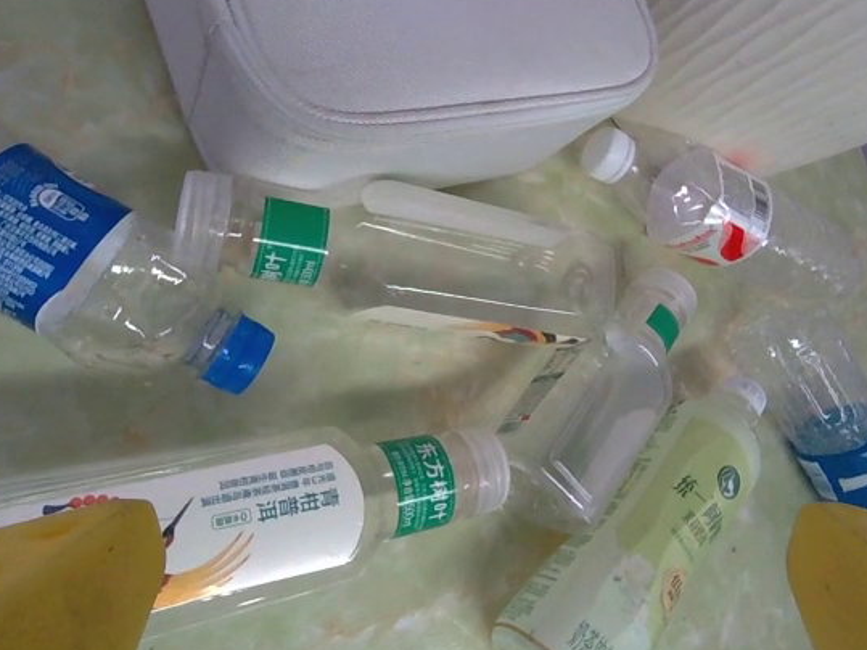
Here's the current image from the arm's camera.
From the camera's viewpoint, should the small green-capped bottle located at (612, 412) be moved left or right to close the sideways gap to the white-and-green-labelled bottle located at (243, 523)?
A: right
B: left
B
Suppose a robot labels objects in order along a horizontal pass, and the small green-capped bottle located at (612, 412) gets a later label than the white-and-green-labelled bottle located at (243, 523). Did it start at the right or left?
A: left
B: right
A
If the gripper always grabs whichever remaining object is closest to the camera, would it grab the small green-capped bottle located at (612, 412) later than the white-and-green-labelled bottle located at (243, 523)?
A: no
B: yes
B
